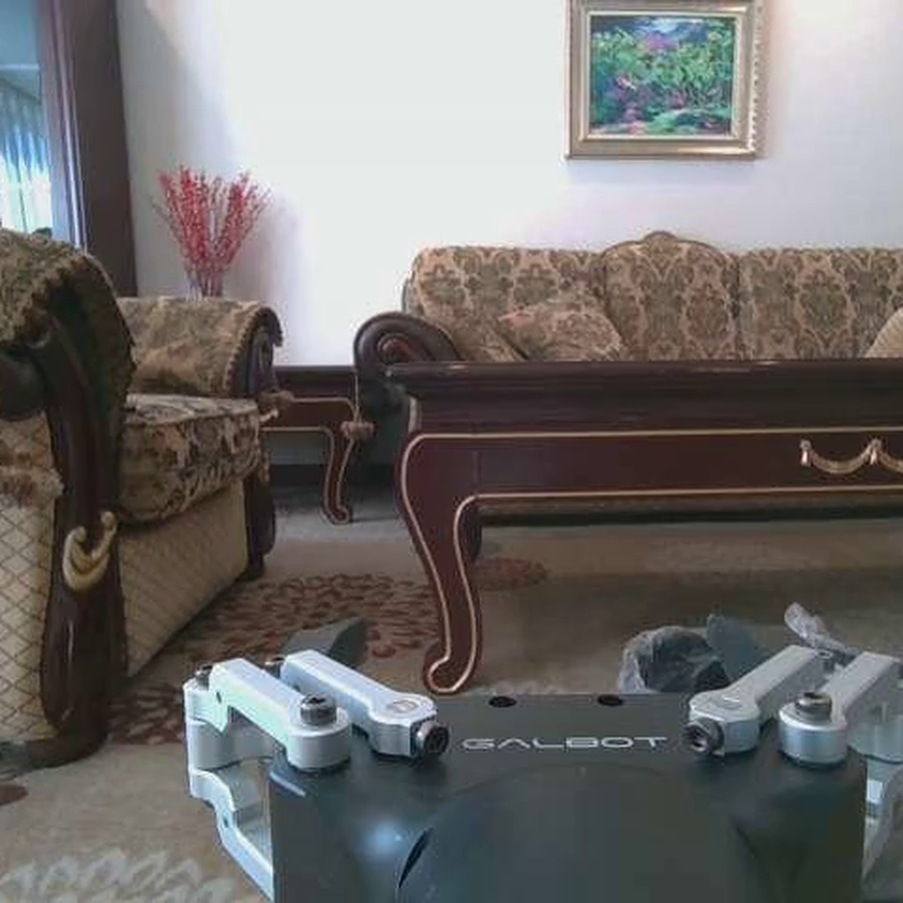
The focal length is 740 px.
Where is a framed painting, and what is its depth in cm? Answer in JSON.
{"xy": [665, 78], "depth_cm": 301.6}
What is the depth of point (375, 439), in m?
2.770
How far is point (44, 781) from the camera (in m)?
0.910
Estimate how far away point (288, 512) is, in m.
2.554
